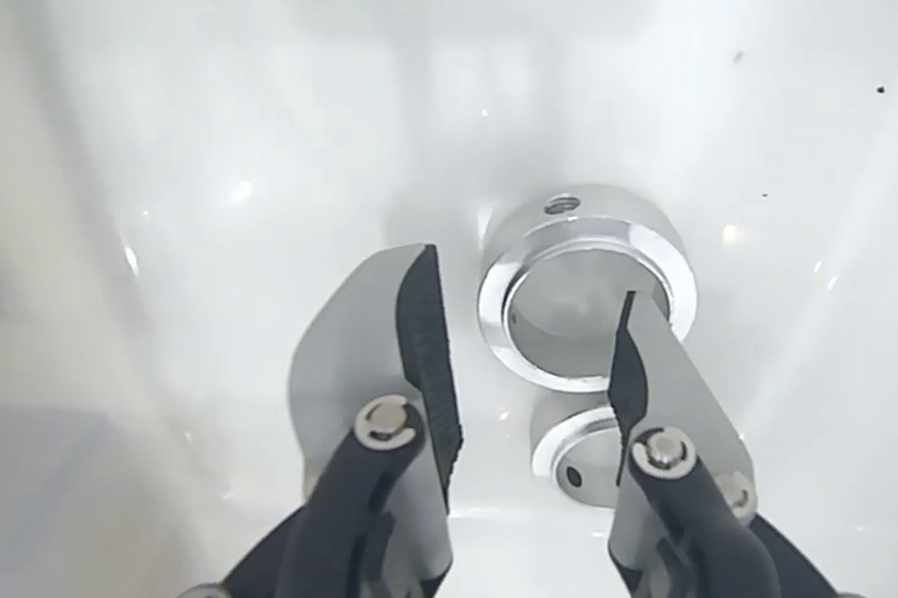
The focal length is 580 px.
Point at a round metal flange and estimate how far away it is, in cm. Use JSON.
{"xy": [564, 260], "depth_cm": 13.1}
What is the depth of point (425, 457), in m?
0.086
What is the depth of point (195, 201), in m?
0.131
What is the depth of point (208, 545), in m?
0.212
